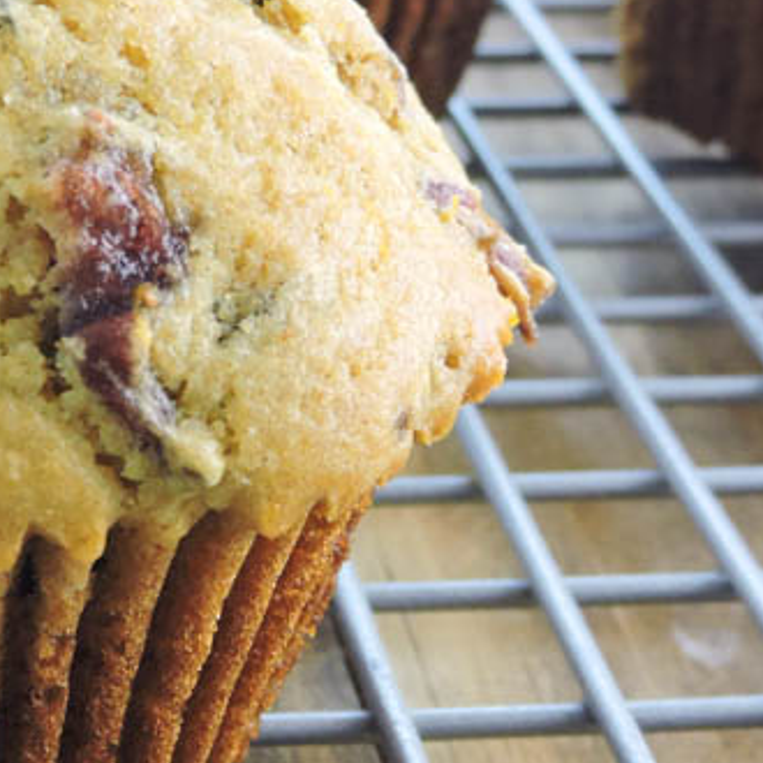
Input: Does the dried cranberry piece at x=116, y=276 appear deeper in the image than the spot at pixel x=588, y=500? Format: JSON
Output: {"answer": false}
Input: What distance is the spot at pixel x=123, y=699 from the camera at? Answer in inches. Format: JSON
Output: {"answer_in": 8.9}
Input: Give me the depth of the spot at pixel x=336, y=341. Answer in inches. Format: JSON
Output: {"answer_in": 8.5}
Input: How far is the spot at pixel x=336, y=341 to the dried cranberry piece at x=116, y=276? Answer in inches. Format: JSON
Output: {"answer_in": 0.7}
Input: I want to know how far the spot at pixel x=79, y=616 is from the camera. Answer in inches. Format: JSON
Output: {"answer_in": 8.6}
Input: Please estimate how far the spot at pixel x=123, y=699 lies from the spot at pixel x=79, y=616. Answer in inches. Format: JSON
Output: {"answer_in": 0.4}
